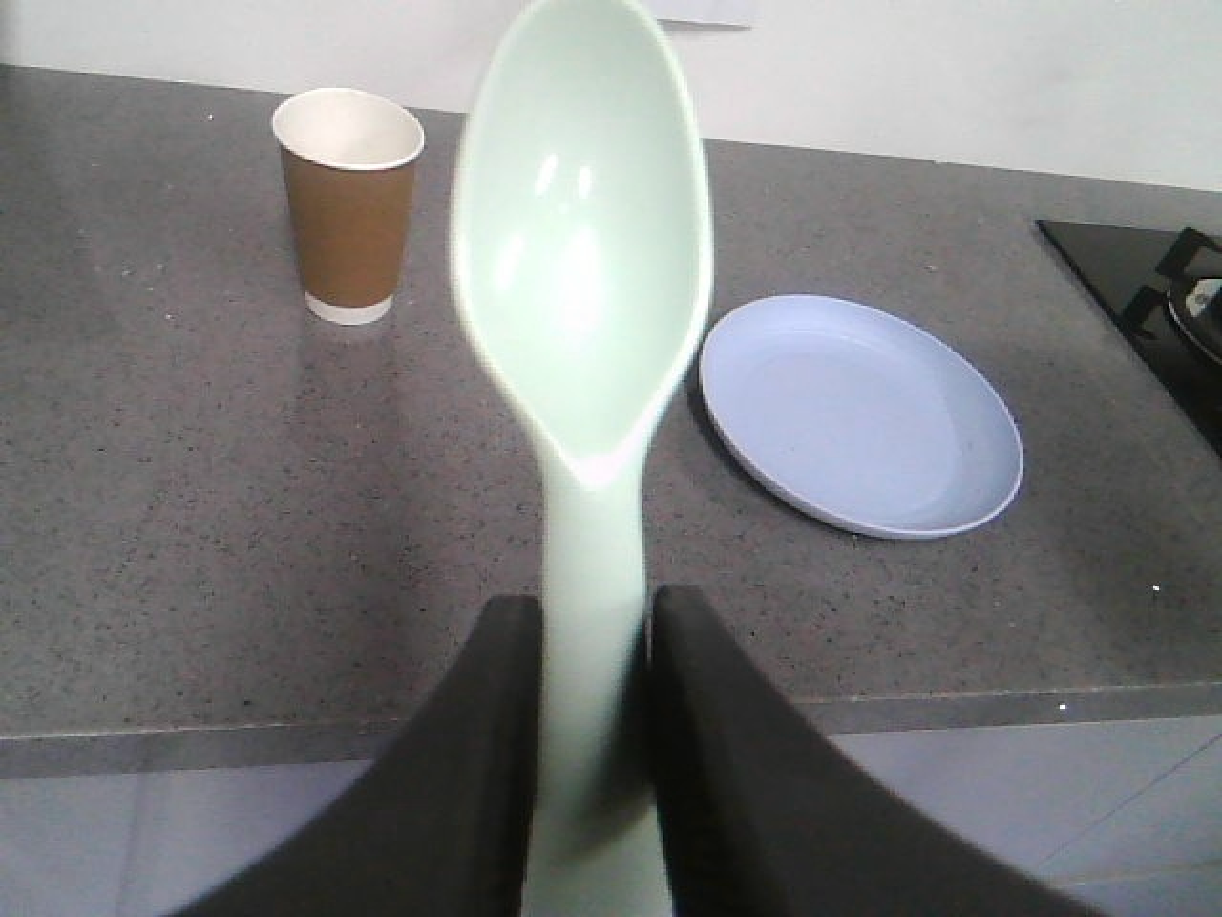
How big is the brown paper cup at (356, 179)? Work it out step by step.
Actual size ≈ 14.4 cm
Opposite edges: (340, 91), (382, 314)
Size in the image = sqrt((382 - 340)^2 + (314 - 91)^2) = 227 px
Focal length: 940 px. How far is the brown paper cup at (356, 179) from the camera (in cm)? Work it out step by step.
Depth = focal length * actual size / size in the image = 940 * 14.4 / 227 = 59.6 cm
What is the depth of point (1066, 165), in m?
1.01
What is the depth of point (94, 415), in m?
0.54
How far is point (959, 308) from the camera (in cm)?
79.5
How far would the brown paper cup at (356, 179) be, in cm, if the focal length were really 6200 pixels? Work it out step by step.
Depth = focal length * actual size / size in the image = 6200 * 14.4 / 227 = 393.3 cm
